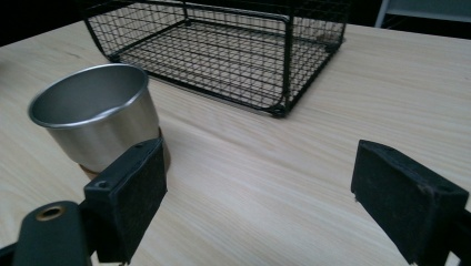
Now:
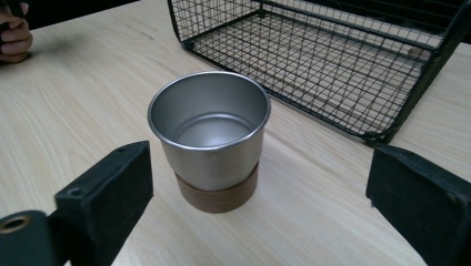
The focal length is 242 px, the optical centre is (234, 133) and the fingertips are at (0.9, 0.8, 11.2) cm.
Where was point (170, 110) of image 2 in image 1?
[66, 107]
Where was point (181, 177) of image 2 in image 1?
[86, 167]
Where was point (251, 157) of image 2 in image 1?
[141, 124]
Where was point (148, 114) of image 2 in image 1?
[29, 109]
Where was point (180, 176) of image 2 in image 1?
[85, 166]
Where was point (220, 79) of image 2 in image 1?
[111, 71]
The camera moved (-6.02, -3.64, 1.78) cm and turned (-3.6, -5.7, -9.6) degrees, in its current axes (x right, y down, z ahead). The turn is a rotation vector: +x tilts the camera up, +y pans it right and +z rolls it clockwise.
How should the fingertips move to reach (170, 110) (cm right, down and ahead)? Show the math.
Same point in image 1: (66, 107)
Lens distortion: small
With the camera's turn undone = (66, 107) rotated by (3.6, 5.7, 9.6) degrees = (105, 69)
Disparity in x = 105 - 170 = -65 px
Pixels from centre = 105 - 234 = -129 px
Depth = (focal length * move right - pixels from centre * move ahead) / disparity = (242 * (-6.02) - (-129) * 1.78) / (-65) = (-1456.84 - (-229.62)) / (-65) = -1227.22 / (-65) = 18.9 cm
Right of the camera = (x - centre x) * depth / focal length = (170 - 234) * 18.9 / 242 = -5.0 cm
Down from the camera = (y - centre y) * depth / focal length = (110 - 133) * 18.9 / 242 = -1.8 cm
Offset = (right, down, depth) - fingertips = (-5.0, -1.8, 18.9) - (0.9, 0.8, 11.2) = (-5.9, -2.6, 7.7) cm
Would closing now pinch that exact spot? no
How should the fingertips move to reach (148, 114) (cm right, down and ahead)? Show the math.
Same point in image 1: (29, 109)
Lens distortion: small
With the camera's turn undone = (29, 109) rotated by (3.6, 5.7, 9.6) degrees = (73, 66)
Disparity in x = 73 - 148 = -75 px
Pixels from centre = 73 - 234 = -161 px
Depth = (focal length * move right - pixels from centre * move ahead) / disparity = (242 * (-6.02) - (-161) * 1.78) / (-75) = (-1456.84 - (-286.58)) / (-75) = -1170.26 / (-75) = 15.6 cm
Right of the camera = (x - centre x) * depth / focal length = (148 - 234) * 15.6 / 242 = -5.5 cm
Down from the camera = (y - centre y) * depth / focal length = (114 - 133) * 15.6 / 242 = -1.2 cm
Offset = (right, down, depth) - fingertips = (-5.5, -1.2, 15.6) - (0.9, 0.8, 11.2) = (-6.4, -2.0, 4.4) cm
Would closing now pinch that exact spot? no
